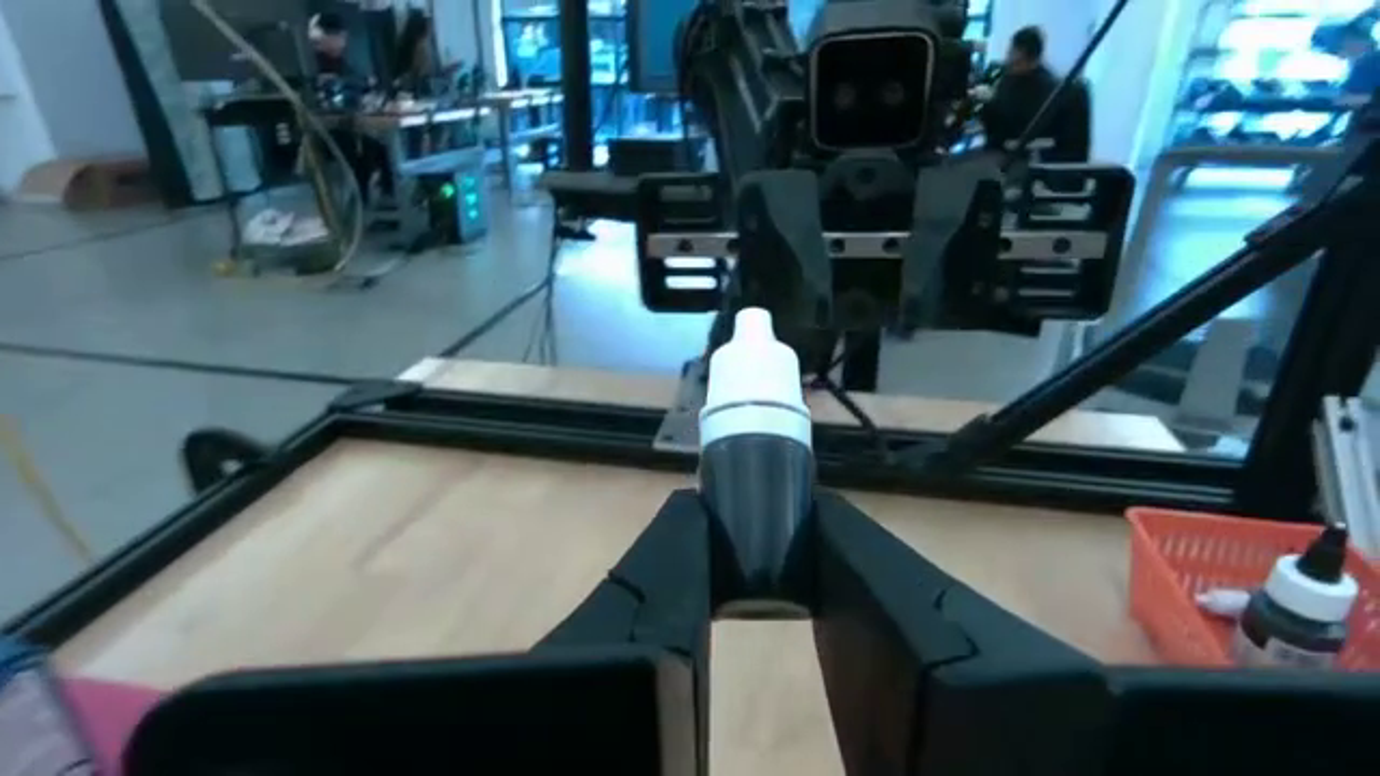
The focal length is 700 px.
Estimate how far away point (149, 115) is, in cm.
460.9
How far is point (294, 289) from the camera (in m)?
3.771
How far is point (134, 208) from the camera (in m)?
4.941
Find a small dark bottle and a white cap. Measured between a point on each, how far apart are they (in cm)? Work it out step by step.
Small dark bottle: at (1290, 632), depth ≈ 29.7 cm
White cap: at (755, 399), depth ≈ 10.2 cm
Difference in the image plane ≈ 26.7 cm
Depth difference = 29.7 − 10.2 = 19.5 cm
Total distance = √(difference in the image plane² + depth difference²) = √(26.7² + 19.5²) = 33.1 cm
